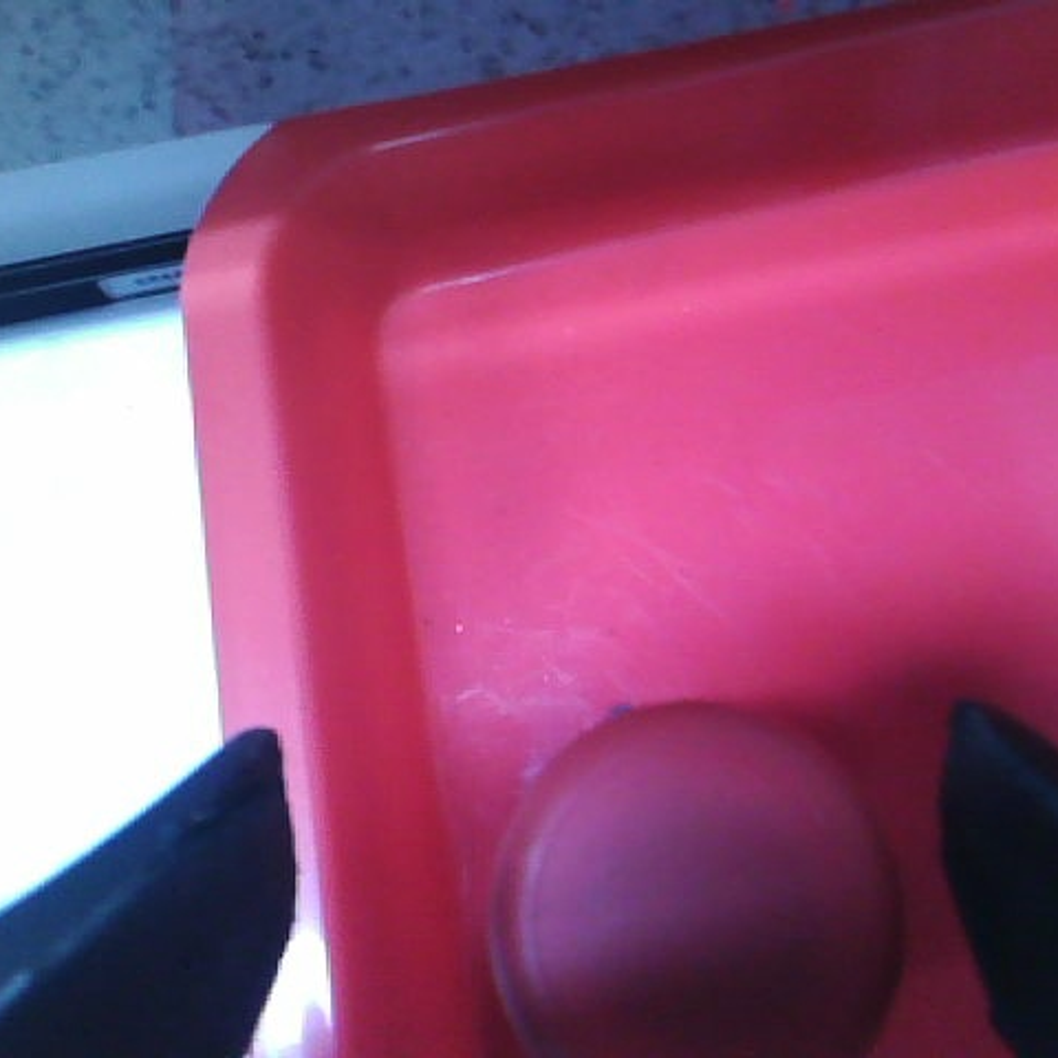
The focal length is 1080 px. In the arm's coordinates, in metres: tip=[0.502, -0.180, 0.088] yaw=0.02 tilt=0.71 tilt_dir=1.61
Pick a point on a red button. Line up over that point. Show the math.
Red button: pixel (695, 882)
Spot straight below the gripper: (634, 801)
Error right in the image ≈ 0.006 m
Error up in the image ≈ -0.008 m
Image right, in the arm's axes = (cos(yaw), sin(yaw)) = (cos(0.02), sin(0.02)) = (1.000, 0.020)
Image up, in the arm's axes = (-sin(yaw), cos(yaw)) = (-0.020, 1.000)
Move = error right · image right + error up · image up = 0.006 · (1.000, 0.020) + (-0.008) · (-0.020, 1.000) = (0.006, -0.008) m
Target = tip + move = (0.502, -0.180) + (0.006, -0.008) = (0.508, -0.188) m
Length of the move = √(0.006² + (-0.008)²) = 0.010 m
Lined up already (within 0.02 m)? 0.010 < 0.02, so yes
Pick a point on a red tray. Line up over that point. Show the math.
Red tray: pixel (834, 422)
Spot straight below the gripper: (634, 801)
Error right in the image ≈ 0.035 m
Error up in the image ≈ 0.068 m
Image right, in the arm's axes = (cos(yaw), sin(yaw)) = (cos(0.02), sin(0.02)) = (1.000, 0.020)
Image up, in the arm's axes = (-sin(yaw), cos(yaw)) = (-0.020, 1.000)
Move = error right · image right + error up · image up = 0.035 · (1.000, 0.020) + 0.068 · (-0.020, 1.000) = (0.034, 0.069) m
Target = tip + move = (0.502, -0.180) + (0.034, 0.069) = (0.536, -0.111) m
Length of the move = √(0.034² + 0.069²) = 0.077 m
Lined up already (within 0.02 m)? 0.077 ≥ 0.02, so no
